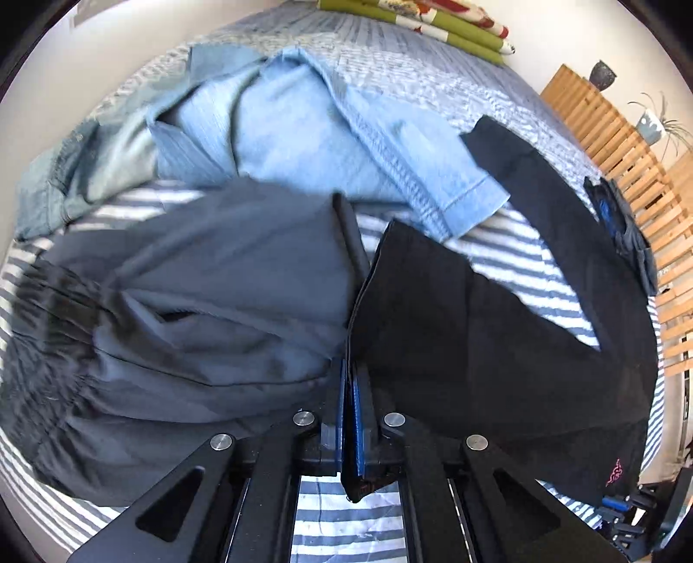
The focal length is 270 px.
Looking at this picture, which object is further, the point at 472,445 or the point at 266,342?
the point at 266,342

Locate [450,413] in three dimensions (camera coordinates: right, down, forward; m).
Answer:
(0.069, 0.077, 0.159)

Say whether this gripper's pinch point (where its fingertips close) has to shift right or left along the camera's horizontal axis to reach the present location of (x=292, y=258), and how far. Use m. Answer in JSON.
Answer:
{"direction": "left", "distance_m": 0.028}

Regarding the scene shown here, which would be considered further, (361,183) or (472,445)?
(361,183)

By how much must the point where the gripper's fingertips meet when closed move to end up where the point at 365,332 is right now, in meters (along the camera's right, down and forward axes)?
(0.011, -0.015, 0.019)

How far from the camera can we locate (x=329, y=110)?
0.626 feet

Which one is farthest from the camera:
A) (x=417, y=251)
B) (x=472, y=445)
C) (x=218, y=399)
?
(x=417, y=251)

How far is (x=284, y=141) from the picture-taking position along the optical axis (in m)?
0.19

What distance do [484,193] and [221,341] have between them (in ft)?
0.80

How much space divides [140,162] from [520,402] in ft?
1.31

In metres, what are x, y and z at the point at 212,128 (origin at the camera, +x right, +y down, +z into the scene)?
(-0.111, -0.141, 0.171)

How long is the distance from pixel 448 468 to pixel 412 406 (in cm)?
9.7

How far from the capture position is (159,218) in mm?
148

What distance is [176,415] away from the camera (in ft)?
0.42

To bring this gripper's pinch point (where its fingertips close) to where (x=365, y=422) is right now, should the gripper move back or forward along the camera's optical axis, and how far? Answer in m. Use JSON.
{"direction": "back", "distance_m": 0.055}

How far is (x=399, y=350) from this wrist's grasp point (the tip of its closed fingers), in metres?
0.05

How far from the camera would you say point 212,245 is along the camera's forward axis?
144 millimetres

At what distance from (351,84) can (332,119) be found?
203 mm

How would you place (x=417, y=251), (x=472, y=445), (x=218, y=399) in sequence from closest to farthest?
(x=472, y=445), (x=218, y=399), (x=417, y=251)

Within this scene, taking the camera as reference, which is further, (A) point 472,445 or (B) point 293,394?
(B) point 293,394

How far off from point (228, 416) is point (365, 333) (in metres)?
0.09

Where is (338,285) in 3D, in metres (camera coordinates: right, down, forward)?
(-0.004, -0.007, 0.141)

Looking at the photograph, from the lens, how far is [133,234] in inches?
5.53

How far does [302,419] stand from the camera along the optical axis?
0.08 metres

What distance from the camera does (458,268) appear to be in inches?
8.30

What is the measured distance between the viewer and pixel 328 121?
19.1 centimetres

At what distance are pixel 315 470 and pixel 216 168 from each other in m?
0.23
